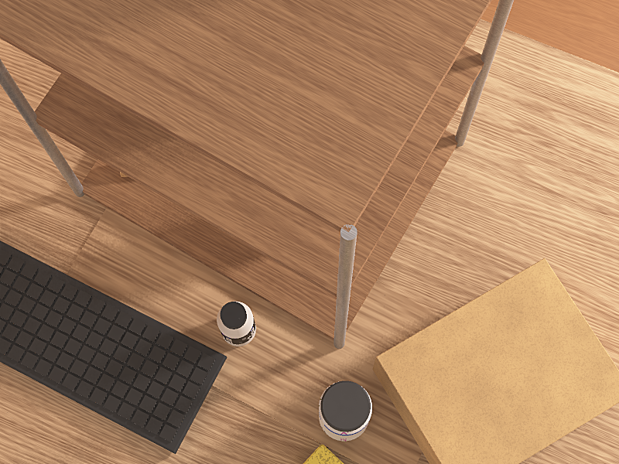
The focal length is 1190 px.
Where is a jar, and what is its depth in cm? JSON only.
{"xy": [344, 411], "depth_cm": 131.8}
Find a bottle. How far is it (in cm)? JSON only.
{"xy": [236, 323], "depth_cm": 135.6}
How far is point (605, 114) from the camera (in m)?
1.520
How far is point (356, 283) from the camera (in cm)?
144.8
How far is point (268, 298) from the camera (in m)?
1.444
